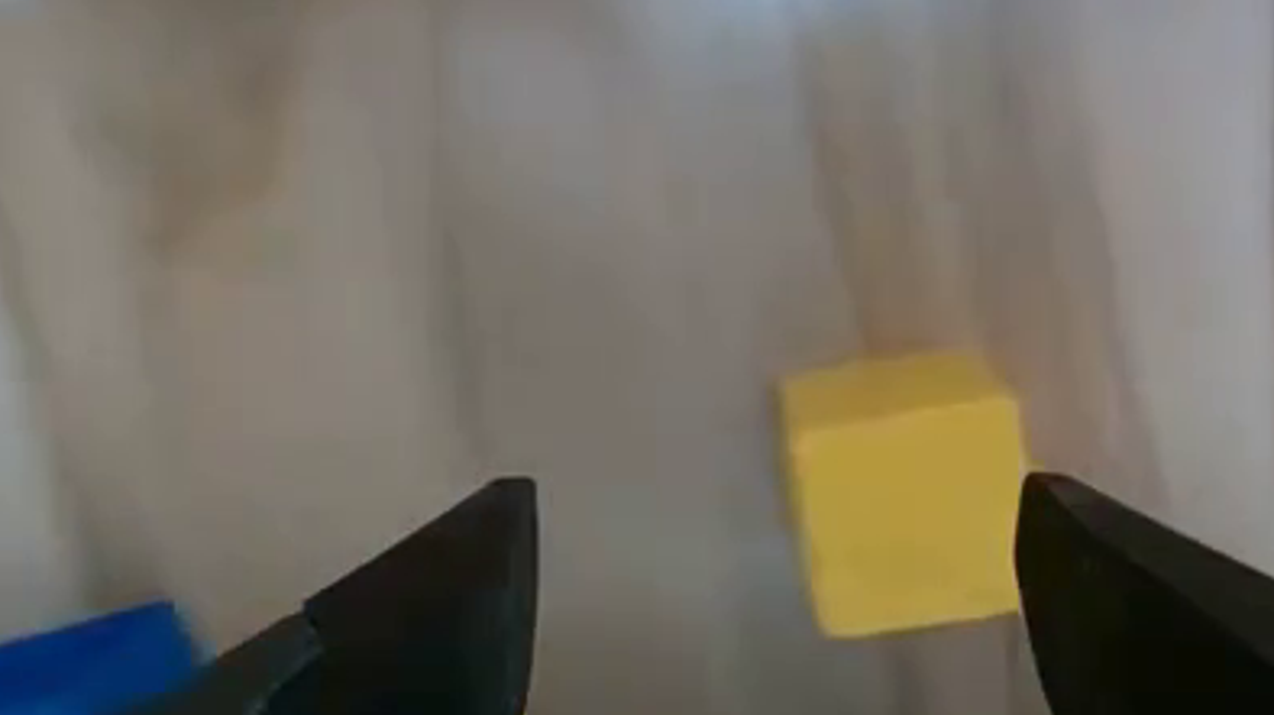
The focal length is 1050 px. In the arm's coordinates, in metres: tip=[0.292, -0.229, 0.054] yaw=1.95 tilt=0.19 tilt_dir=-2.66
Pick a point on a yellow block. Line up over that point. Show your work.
Yellow block: at (906, 490)
Spot straight below the gripper: (745, 410)
Offset right in the picture ≈ 0.019 m
Offset up in the picture ≈ -0.003 m
Picture right, in the arm's axes = (cos(yaw), sin(yaw)) = (cos(1.95), sin(1.95)) = (-0.370, 0.929)
Picture up, in the arm's axes = (-sin(yaw), cos(yaw)) = (-0.929, -0.370)
Move = offset right × picture right + offset up × picture up = 0.019 × (-0.370, 0.929) + (-0.003) × (-0.929, -0.370) = (-0.004, 0.019) m
Target = tip + move = (0.292, -0.229) + (-0.004, 0.019) = (0.288, -0.210) m
Length of the move = √((-0.004)² + 0.019²) = 0.019 m
Lined up already (within 0.02 m)? 0.019 < 0.02, so yes
